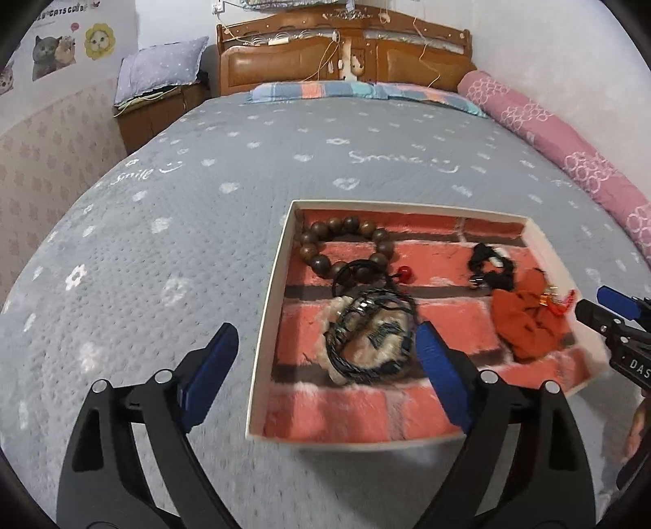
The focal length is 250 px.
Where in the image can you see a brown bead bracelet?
(346, 244)

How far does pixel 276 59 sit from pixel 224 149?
3.927 feet

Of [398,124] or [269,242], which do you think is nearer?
[269,242]

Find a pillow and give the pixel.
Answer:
(161,66)

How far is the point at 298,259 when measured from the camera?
0.842 feet

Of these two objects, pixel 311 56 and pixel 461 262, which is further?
pixel 311 56

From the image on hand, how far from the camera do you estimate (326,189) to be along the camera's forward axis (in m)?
0.366

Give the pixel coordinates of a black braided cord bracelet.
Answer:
(368, 338)

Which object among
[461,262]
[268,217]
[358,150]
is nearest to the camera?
[461,262]

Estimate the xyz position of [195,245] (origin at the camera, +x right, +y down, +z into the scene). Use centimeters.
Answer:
(-15.7, -1.6, 27.5)

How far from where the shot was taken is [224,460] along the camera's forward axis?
12.1 centimetres

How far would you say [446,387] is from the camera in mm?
77

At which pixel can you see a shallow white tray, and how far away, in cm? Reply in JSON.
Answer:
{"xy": [267, 322], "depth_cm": 17.5}

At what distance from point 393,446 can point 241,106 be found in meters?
1.261

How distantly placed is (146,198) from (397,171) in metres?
0.463

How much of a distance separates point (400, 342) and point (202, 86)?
1828mm

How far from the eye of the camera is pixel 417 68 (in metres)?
1.206

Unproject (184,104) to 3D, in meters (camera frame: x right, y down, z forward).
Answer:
(-0.849, -0.930, 1.121)

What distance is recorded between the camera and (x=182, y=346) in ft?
0.598

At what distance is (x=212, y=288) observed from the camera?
0.756ft

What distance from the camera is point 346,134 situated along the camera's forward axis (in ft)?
1.912
